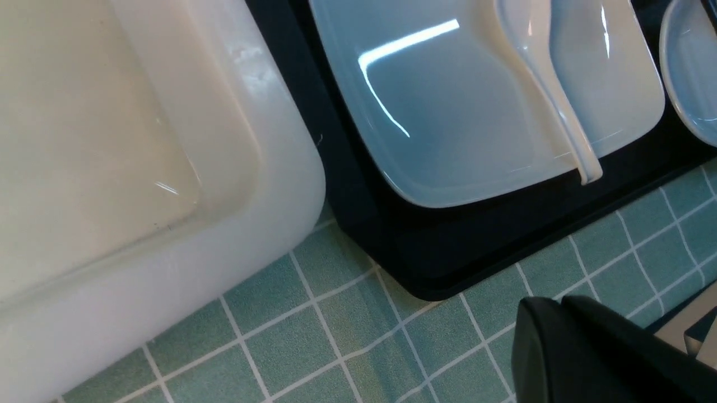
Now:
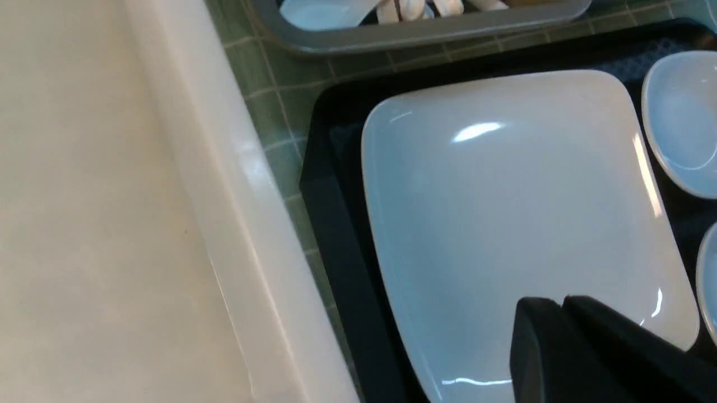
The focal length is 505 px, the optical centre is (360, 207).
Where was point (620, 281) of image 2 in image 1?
[583, 65]
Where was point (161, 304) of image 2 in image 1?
[86, 100]
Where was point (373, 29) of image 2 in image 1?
out of view
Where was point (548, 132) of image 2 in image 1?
out of view
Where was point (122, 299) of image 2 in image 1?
[42, 95]
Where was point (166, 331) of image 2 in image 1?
[97, 128]
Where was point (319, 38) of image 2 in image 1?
out of view
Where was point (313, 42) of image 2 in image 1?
out of view
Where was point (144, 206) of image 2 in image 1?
out of view
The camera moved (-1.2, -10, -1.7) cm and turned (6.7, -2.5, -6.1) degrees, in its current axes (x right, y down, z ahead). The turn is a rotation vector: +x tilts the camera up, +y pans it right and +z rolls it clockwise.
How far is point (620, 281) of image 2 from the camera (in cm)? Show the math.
In image 1: (583, 65)
Lens distortion: small
Corrected for the turn = (583, 65) rotated by (-6.7, 2.5, 6.1) degrees = (615, 150)
Shift in y = 150 - 281 = -131 px
Pixels from centre = 150 - 207 = -57 px
Depth = (focal length × move down - pixels from centre × move ahead) / shift = (505 × (-10) - (-57) × (-1.7)) / (-131) = (-5050 - 96.9) / (-131) = -5146.9 / (-131) = 39.3 cm
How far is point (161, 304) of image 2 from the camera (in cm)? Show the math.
In image 1: (86, 100)
Lens distortion: small
Corrected for the turn = (86, 100) rotated by (-6.7, 2.5, 6.1) degrees = (128, 136)
Shift in y = 136 - 304 = -168 px
Pixels from centre = 136 - 207 = -71 px
Depth = (focal length × move down - pixels from centre × move ahead) / shift = (505 × (-10) - (-71) × (-1.7)) / (-168) = (-5050 - 120.7) / (-168) = -5170.7 / (-168) = 30.8 cm
